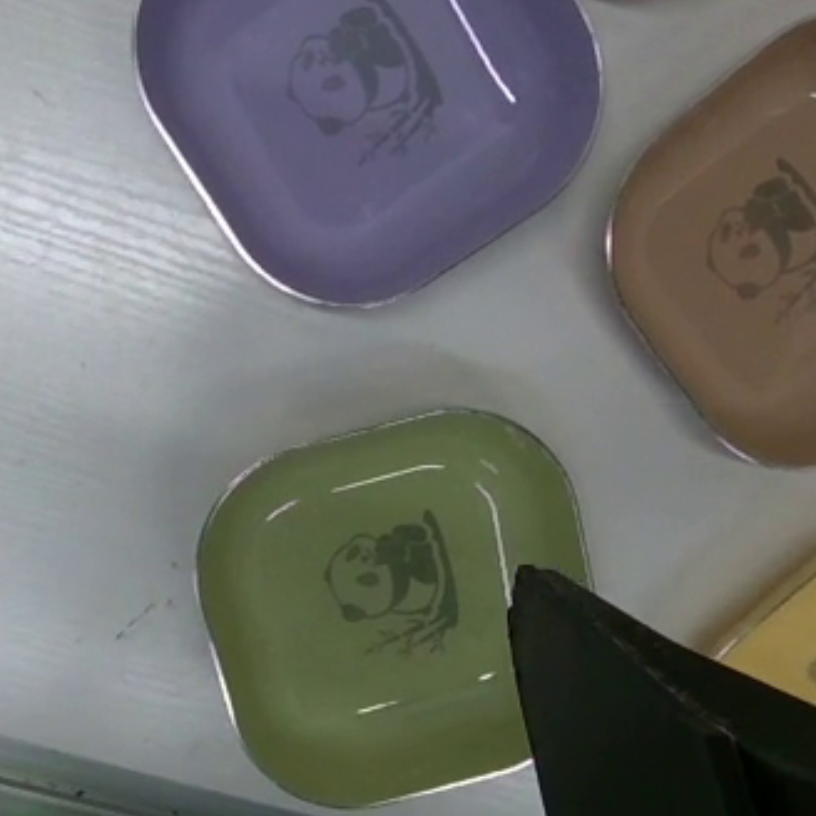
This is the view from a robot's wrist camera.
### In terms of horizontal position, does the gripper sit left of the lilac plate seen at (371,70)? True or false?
true

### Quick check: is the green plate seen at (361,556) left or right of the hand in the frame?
right

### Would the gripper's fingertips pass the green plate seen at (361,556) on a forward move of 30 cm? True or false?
true

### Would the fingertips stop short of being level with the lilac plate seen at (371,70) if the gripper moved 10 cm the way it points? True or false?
true

